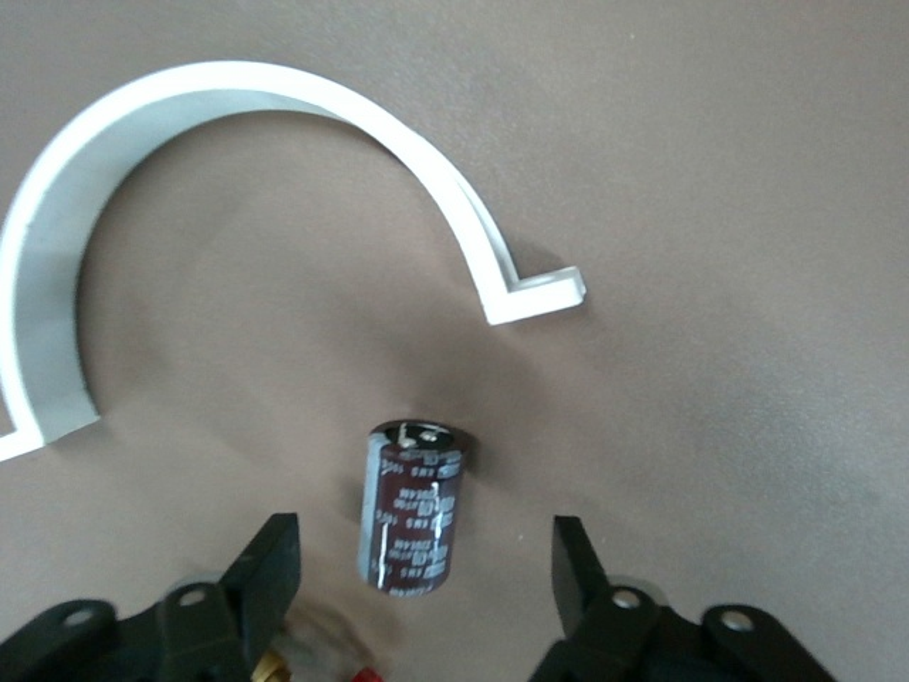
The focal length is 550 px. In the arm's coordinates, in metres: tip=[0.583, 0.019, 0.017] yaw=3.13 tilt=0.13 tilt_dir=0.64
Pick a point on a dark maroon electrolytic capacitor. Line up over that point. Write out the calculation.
Dark maroon electrolytic capacitor: at (416, 506)
Spot straight below the gripper: (424, 555)
Offset right in the image ≈ -0.001 m
Offset up in the image ≈ 0.017 m
Image right, in the arm's axes = (cos(yaw), sin(yaw)) = (cos(3.13), sin(3.13)) = (-1.000, 0.012)
Image up, in the arm's axes = (-sin(yaw), cos(yaw)) = (-0.012, -1.000)
Move = offset right * image right + offset up * image up = -0.001 * (-1.000, 0.012) + 0.017 * (-0.012, -1.000) = (0.001, -0.017) m
Target = tip + move = (0.583, 0.019) + (0.001, -0.017) = (0.584, 0.002) m
Distance to move = sqrt(0.001^2 + (-0.017)^2) = 0.017 m
Lined up before moving (within 0.02 m)? 0.017 < 0.02, so yes
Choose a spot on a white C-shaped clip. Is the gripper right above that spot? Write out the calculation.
White C-shaped clip: at (232, 88)
Spot straight below the gripper: (424, 555)
Offset right in the image ≈ -0.053 m
Offset up in the image ≈ 0.136 m
Image right, in the arm's axes = (cos(yaw), sin(yaw)) = (cos(3.13), sin(3.13)) = (-1.000, 0.012)
Image up, in the arm's axes = (-sin(yaw), cos(yaw)) = (-0.012, -1.000)
Move = offset right * image right + offset up * image up = -0.053 * (-1.000, 0.012) + 0.136 * (-0.012, -1.000) = (0.051, -0.137) m
Target = tip + move = (0.583, 0.019) + (0.051, -0.137) = (0.634, -0.118) m
Distance to move = sqrt(0.051^2 + (-0.137)^2) = 0.146 m
Lined up (within 0.02 m)? 0.146 >= 0.02, so no
